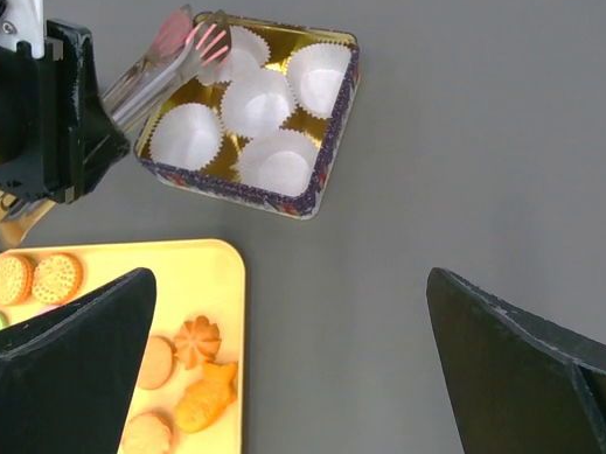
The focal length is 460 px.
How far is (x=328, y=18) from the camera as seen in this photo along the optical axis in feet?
1.60

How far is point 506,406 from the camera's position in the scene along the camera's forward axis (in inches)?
3.71

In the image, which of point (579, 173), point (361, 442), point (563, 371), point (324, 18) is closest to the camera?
point (563, 371)

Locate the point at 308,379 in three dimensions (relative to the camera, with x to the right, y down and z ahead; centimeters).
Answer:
(0.5, 12.6, 37.9)

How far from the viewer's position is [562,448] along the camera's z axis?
0.07 metres

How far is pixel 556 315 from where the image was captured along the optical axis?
36.4 cm

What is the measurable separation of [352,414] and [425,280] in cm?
12.4

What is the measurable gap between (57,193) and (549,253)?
366 millimetres

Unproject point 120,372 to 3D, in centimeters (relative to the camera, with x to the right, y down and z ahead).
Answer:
(-4.8, 3.8, 12.0)

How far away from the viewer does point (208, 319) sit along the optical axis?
0.41 meters

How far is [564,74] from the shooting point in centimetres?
42.6

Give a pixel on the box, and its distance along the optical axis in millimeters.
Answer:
(244, 191), 394 millimeters

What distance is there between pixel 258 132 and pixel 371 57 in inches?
5.69

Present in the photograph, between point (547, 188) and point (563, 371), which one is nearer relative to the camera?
point (563, 371)

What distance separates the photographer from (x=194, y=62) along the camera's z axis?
37.2 centimetres

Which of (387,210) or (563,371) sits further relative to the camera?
(387,210)

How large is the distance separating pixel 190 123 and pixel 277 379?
0.845 feet

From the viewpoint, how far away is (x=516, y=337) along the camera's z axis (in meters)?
0.09
